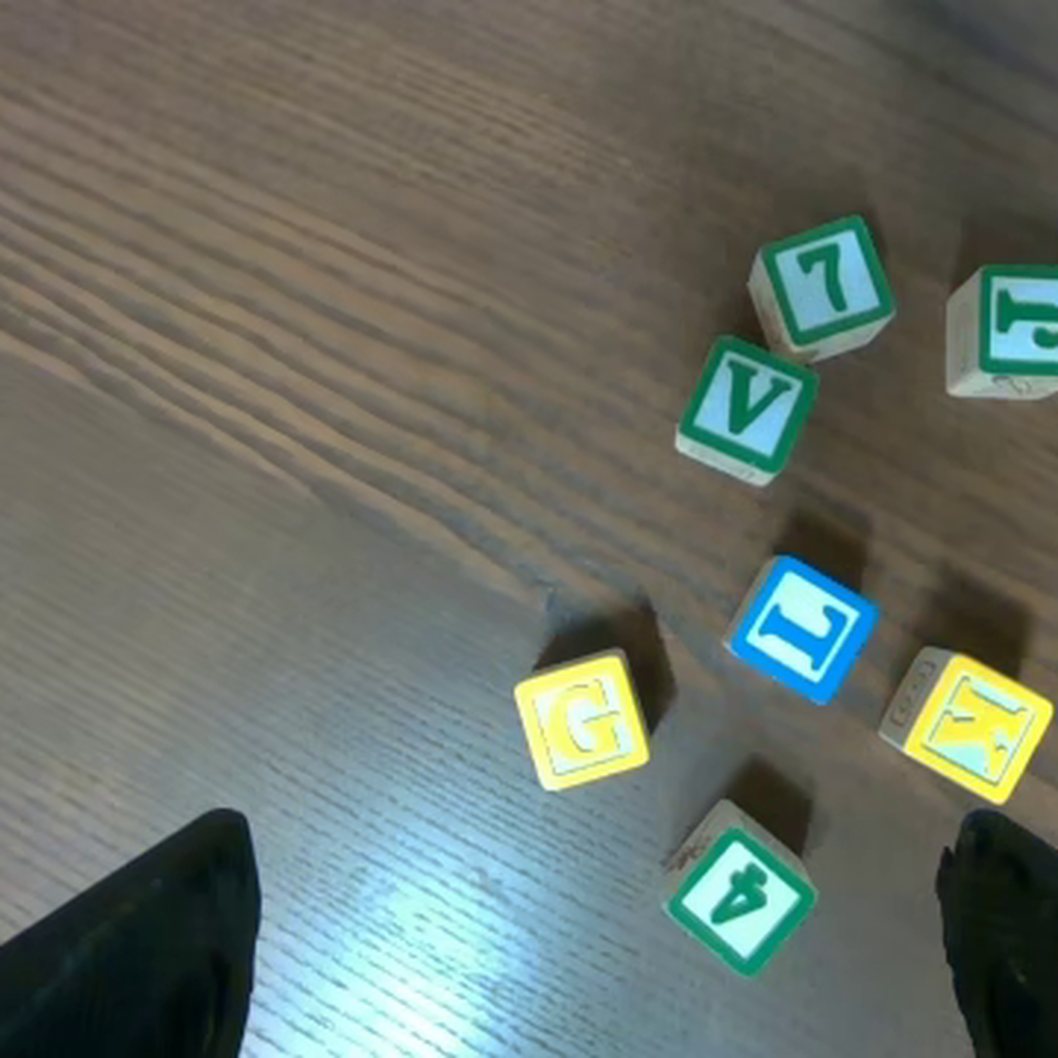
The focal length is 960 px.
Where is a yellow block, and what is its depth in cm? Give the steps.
Location: (580, 718)
Opposite edges: (566, 666), (599, 776)
Apparent span = √((599 − 566)² + (776 − 666)²) = 115 px
Actual span ≈ 3.0 cm
Depth = focal length × actual span / apparent span = 960 × 3.0 / 115 = 25.0 cm
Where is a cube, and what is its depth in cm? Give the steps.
Location: (815, 280)
Opposite edges: (760, 315), (883, 272)
Apparent span = √((883 − 760)² + (315 − 272)²) = 130 px
Actual span ≈ 3.4 cm
Depth = focal length × actual span / apparent span = 960 × 3.4 / 130 = 25.1 cm
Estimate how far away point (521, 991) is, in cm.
28.2
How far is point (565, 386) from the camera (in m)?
0.29
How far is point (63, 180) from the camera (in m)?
0.31
